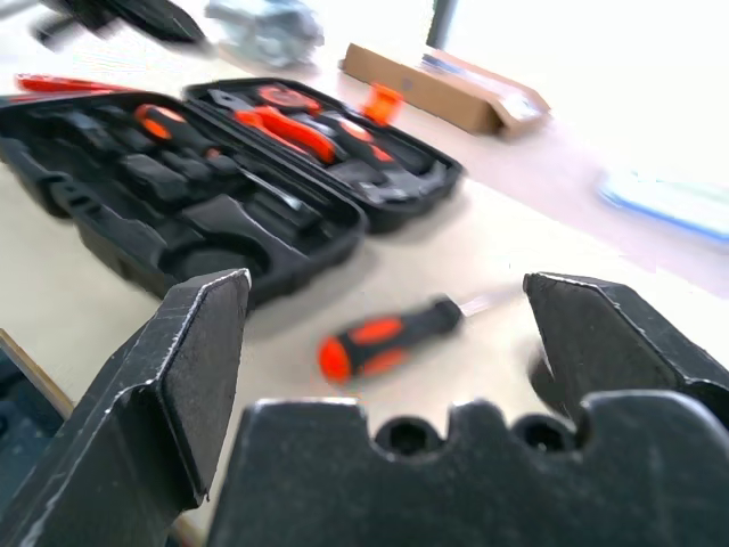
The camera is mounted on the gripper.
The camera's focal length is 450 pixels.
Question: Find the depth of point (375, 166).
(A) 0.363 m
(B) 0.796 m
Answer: A

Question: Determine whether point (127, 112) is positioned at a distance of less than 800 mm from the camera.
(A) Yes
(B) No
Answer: A

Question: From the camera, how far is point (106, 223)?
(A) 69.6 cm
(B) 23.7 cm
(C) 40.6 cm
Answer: B

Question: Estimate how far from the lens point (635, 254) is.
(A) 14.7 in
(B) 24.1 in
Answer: A

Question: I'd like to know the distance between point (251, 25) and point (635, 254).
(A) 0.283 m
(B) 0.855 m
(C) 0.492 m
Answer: C

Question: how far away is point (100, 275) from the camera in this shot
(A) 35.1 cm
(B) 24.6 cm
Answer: B

